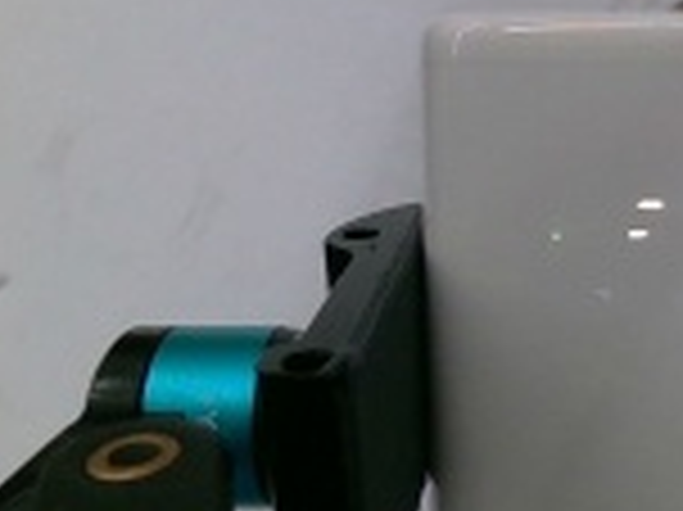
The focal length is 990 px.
Input: Figure out the depth difference between the point at (x=20, y=232) and the closer white plug adapter at (x=680, y=282)
Output: 0.258 meters
Input: Figure out the depth difference between the point at (x=47, y=223) and the closer point at (x=563, y=463)
Output: 0.249 meters
Input: From where this photo was taken, how far away is the point at (x=630, y=255)?
Output: 0.088 meters
Input: What's the range from the camera to the point at (x=549, y=196)?
Output: 0.090 meters
Input: Need depth of the point at (x=667, y=61) from the camera.
Output: 0.085 meters
Input: quick q: the point at (x=590, y=47) under 0.2 meters from the cam? Return a boolean.
Output: true
Input: Can you estimate how far the point at (x=20, y=232) is from the point at (x=549, y=196)?
Output: 0.281 meters
